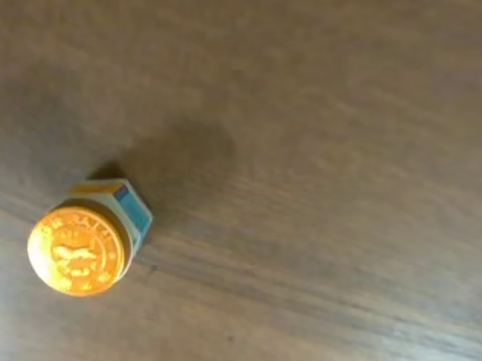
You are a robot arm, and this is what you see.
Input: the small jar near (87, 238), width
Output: I'd put it at 3.6 cm.
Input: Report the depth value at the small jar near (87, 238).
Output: The camera is 19.6 cm from the small jar near (87, 238).
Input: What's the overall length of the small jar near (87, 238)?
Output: About 5.6 cm, I think.
